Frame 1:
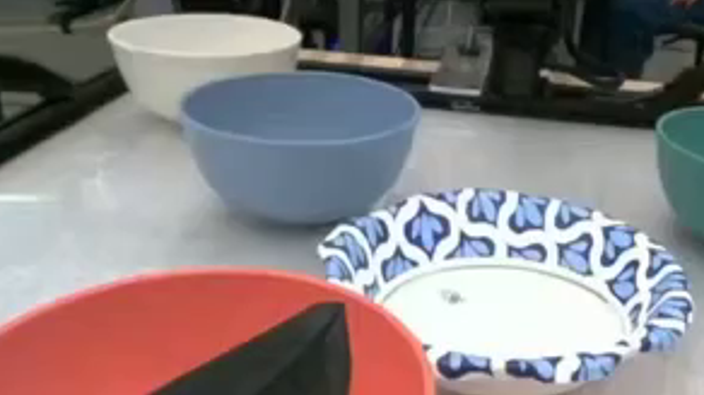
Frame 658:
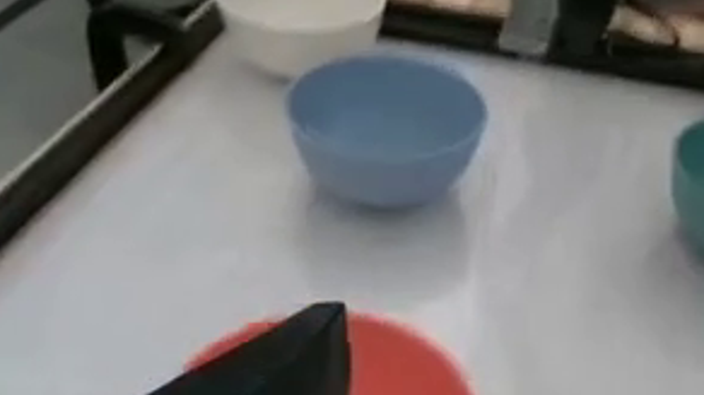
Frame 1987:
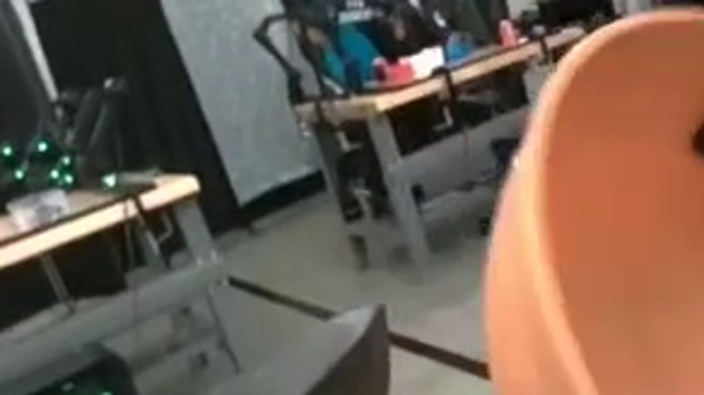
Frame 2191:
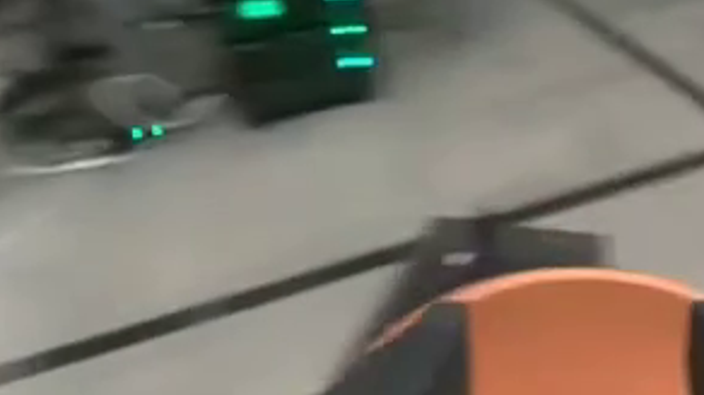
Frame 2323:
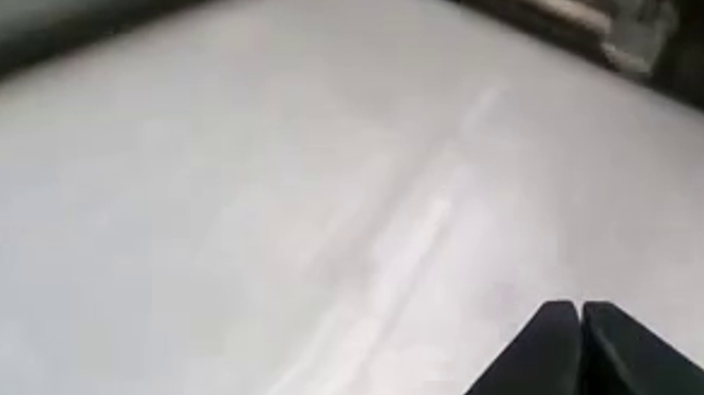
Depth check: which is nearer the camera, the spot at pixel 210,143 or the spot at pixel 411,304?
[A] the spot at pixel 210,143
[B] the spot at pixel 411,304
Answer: [B] the spot at pixel 411,304
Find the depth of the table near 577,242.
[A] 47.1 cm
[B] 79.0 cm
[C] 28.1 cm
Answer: [A] 47.1 cm
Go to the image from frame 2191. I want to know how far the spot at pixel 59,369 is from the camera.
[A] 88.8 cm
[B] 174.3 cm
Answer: [B] 174.3 cm
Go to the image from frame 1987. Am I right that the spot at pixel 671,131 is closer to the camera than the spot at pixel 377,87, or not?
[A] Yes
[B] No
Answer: [A] Yes
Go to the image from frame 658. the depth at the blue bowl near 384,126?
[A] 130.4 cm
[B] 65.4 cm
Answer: [B] 65.4 cm
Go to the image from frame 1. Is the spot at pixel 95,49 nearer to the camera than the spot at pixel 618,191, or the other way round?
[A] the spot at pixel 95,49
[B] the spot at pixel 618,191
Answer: [B] the spot at pixel 618,191
